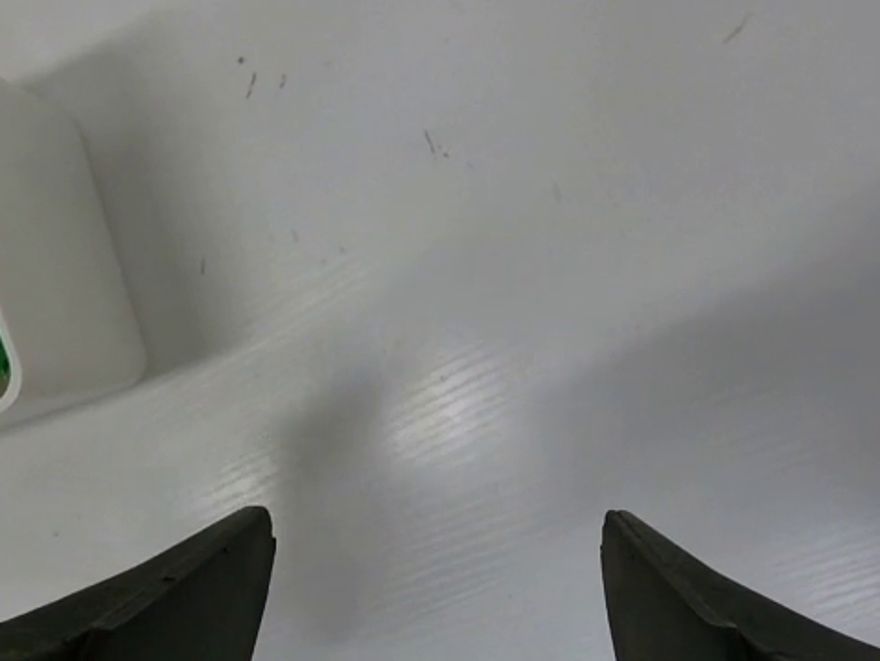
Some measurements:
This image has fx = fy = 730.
the white plastic compartment tray at (x=50, y=236) depth value - 0.28 m.
the white plastic compartment tray at (x=50, y=236) lateral offset from jaws - 0.16 m left.
